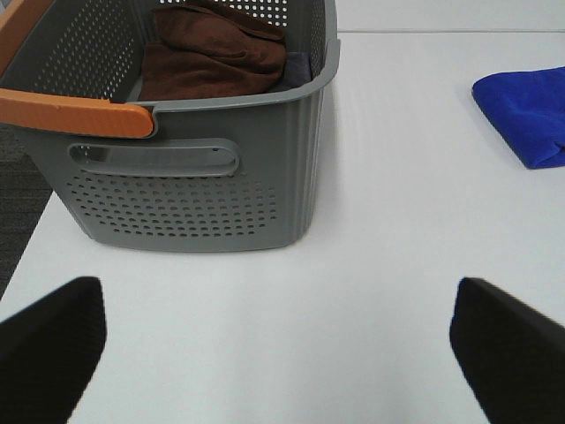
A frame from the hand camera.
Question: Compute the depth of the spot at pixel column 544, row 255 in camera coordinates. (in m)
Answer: 0.446

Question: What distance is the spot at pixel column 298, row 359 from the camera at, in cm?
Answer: 38.9

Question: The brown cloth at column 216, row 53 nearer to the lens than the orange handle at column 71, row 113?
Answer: no

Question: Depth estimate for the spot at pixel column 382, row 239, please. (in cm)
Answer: 46.7

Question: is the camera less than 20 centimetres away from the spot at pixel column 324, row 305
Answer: no

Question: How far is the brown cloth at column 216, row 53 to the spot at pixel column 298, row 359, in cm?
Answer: 42.8

